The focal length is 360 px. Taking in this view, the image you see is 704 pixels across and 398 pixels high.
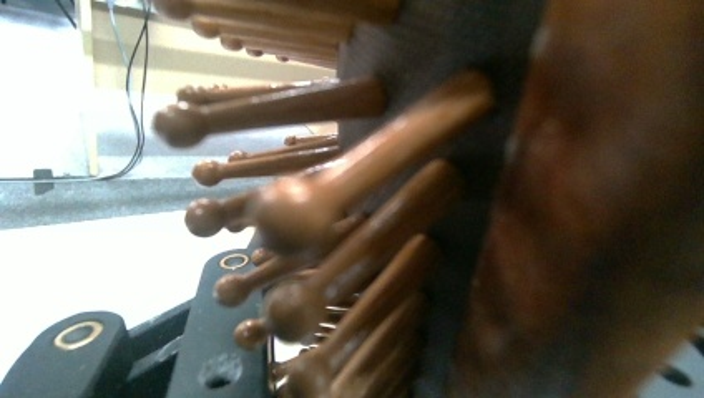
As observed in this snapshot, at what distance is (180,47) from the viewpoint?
3.891 feet

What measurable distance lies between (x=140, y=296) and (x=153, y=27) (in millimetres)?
1168

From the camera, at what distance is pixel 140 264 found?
26.4 cm

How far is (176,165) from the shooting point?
1.484 meters

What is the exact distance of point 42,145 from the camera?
1.360 metres

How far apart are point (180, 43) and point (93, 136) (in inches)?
17.66

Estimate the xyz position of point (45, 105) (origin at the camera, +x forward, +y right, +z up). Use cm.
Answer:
(158.8, -136.1, 41.8)

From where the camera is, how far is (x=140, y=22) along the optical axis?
3.585ft

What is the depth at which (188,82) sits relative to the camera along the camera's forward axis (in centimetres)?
125.3

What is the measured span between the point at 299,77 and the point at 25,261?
52.02 inches

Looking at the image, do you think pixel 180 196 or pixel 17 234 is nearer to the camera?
pixel 17 234

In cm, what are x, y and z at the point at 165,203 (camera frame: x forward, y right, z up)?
(130.2, -67.7, -1.4)

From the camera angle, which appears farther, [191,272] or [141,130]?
[141,130]

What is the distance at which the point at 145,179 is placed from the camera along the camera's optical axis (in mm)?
1362

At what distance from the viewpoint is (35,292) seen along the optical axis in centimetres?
22.4

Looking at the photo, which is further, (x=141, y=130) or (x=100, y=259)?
(x=141, y=130)

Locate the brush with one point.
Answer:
[399, 206]

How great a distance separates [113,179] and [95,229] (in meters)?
1.229
